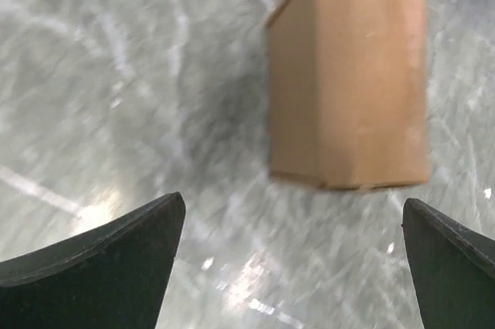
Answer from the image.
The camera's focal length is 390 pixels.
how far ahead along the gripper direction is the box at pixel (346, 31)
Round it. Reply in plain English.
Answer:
Looks like 8 centimeters.
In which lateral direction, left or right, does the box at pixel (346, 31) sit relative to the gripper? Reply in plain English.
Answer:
Easy: right.
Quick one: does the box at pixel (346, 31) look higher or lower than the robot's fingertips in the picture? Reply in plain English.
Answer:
In the picture, the box at pixel (346, 31) appears higher than the robot's fingertips.
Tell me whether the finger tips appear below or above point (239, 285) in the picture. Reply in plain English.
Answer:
The finger tips appear above point (239, 285) in the picture.
